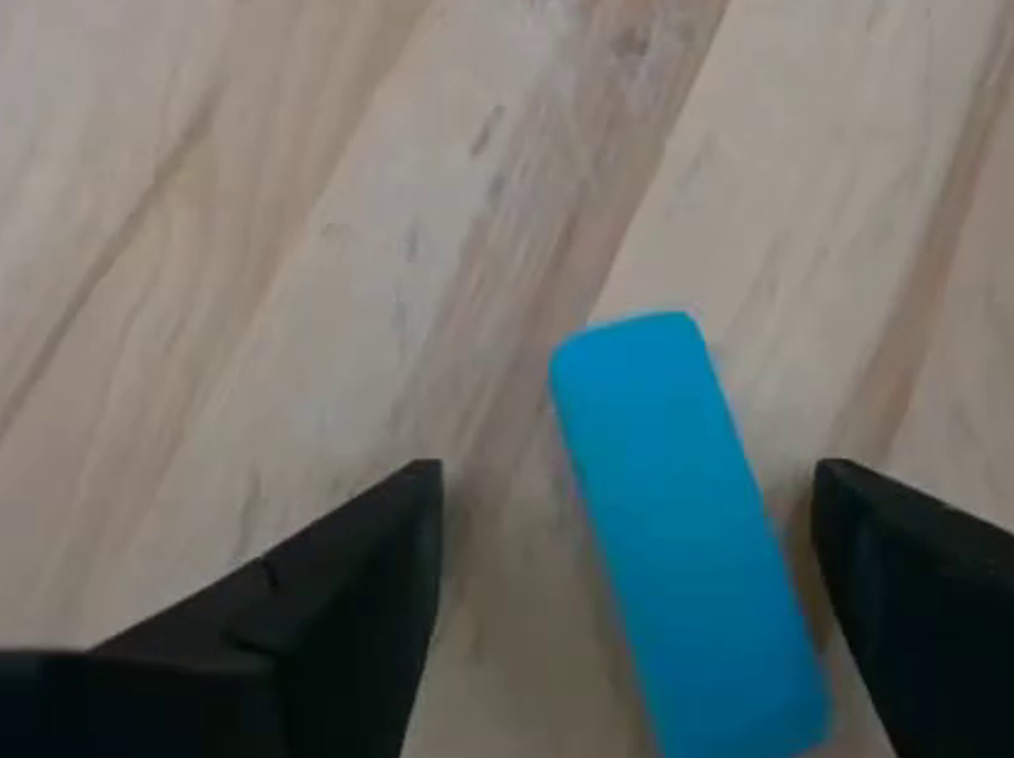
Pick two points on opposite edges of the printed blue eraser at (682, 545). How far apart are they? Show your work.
True size: about 2.0 cm
Edge pixels: (606, 569), (766, 520)
Apparent size = sqrt((766 - 606)^2 + (569 - 520)^2) = 167 px
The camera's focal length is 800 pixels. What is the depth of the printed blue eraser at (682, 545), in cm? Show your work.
Distance from the camera = focal length * true size / apparent size = 800 * 2.0 / 167 = 9.6 cm
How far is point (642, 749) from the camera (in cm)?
10.2
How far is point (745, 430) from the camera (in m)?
0.111
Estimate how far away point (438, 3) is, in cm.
12.9
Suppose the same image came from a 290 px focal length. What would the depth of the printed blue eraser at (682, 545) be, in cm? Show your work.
Distance from the camera = focal length * true size / apparent size = 290 * 2.0 / 167 = 3.5 cm
